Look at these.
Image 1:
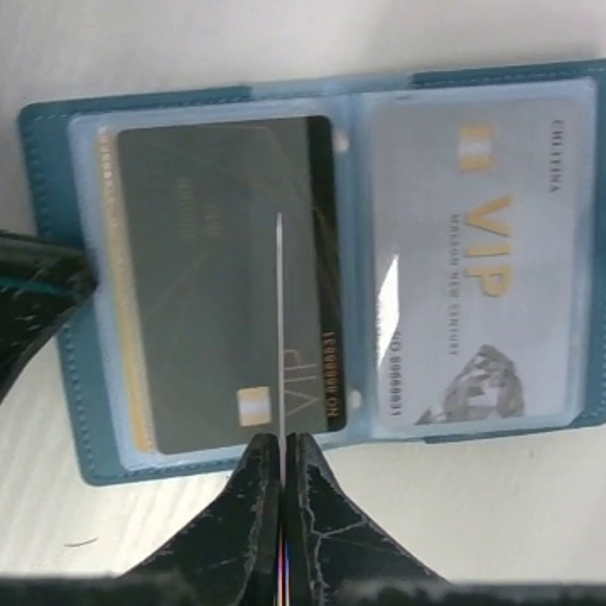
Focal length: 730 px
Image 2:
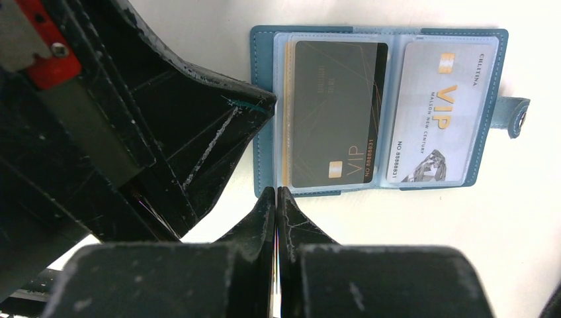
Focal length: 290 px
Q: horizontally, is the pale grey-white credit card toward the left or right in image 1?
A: right
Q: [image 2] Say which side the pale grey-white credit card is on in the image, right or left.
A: right
